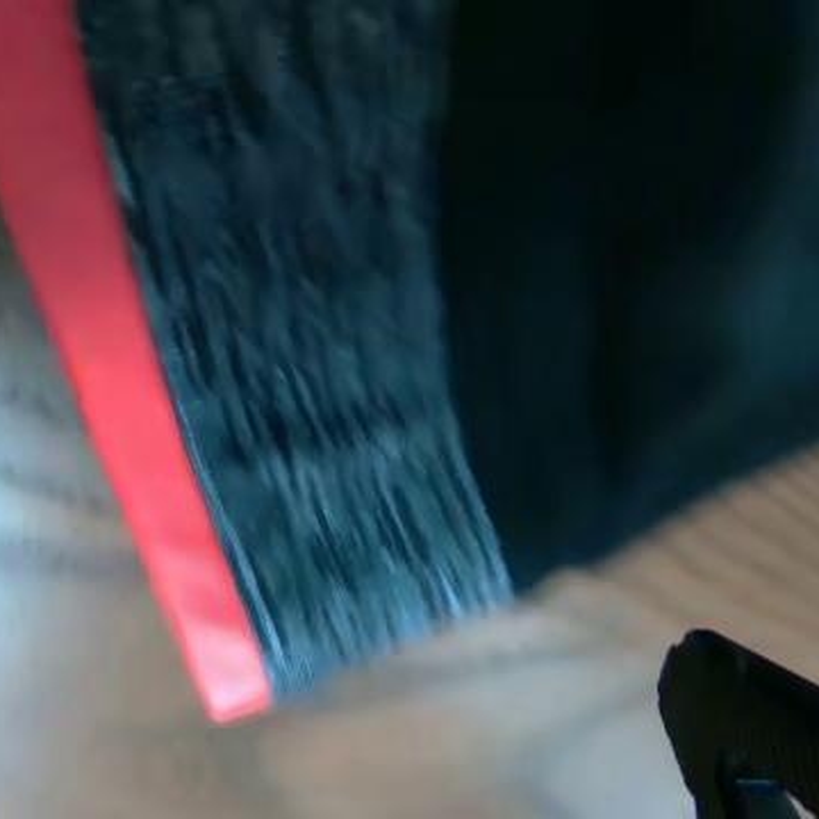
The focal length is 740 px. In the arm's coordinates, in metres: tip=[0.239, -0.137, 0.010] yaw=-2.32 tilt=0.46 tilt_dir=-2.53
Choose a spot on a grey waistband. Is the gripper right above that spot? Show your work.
Grey waistband: at (315, 410)
Going straight down, the gripper lands at: (253, 568)
Offset right in the picture ≈ 0.011 m
Offset up in the picture ≈ 0.025 m
Picture right, in the arm's axes = (cos(yaw), sin(yaw)) = (cos(-2.32), sin(-2.32)) = (-0.681, -0.732)
Picture up, in the arm's axes = (-sin(yaw), cos(yaw)) = (0.732, -0.681)
Move = offset right × picture right + offset up × picture up = 0.011 × (-0.681, -0.732) + 0.025 × (0.732, -0.681) = (0.011, -0.025) m
Target = tip + move = (0.239, -0.137) + (0.011, -0.025) = (0.250, -0.162) m
Distance to move = √(0.011² + (-0.025)²) = 0.027 m
Lined up (within 0.02 m)? 0.027 ≥ 0.02, so no
